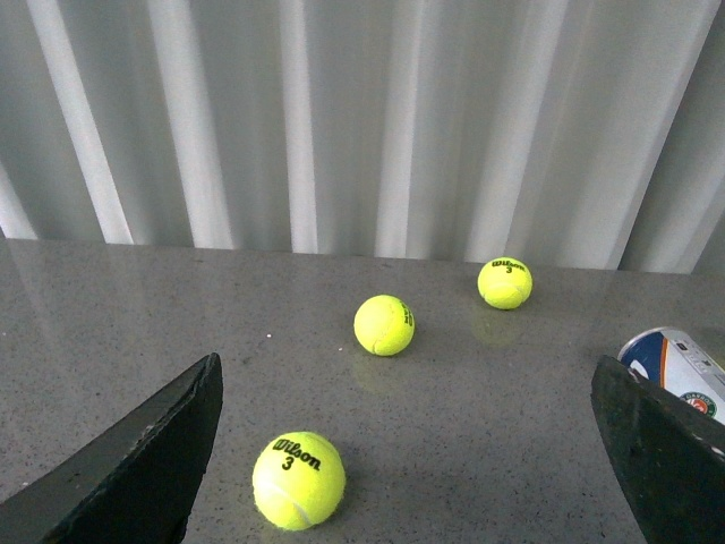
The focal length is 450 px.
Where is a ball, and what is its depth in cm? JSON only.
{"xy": [298, 478], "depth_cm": 30.7}
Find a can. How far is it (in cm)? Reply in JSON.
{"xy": [663, 354], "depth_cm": 34.5}
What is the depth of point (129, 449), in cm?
6.9
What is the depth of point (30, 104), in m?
0.610
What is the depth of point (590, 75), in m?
0.575
